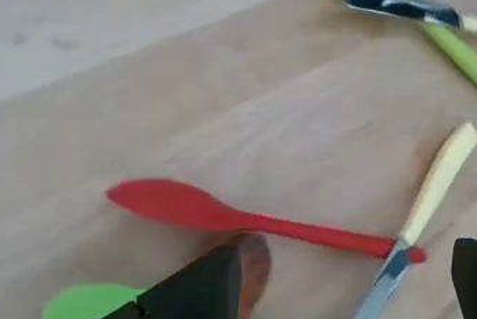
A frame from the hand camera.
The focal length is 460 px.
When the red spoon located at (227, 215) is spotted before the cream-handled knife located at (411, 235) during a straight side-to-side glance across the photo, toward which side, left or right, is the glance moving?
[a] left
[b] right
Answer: [b] right
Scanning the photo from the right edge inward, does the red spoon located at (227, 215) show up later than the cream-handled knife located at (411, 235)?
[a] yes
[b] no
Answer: [a] yes
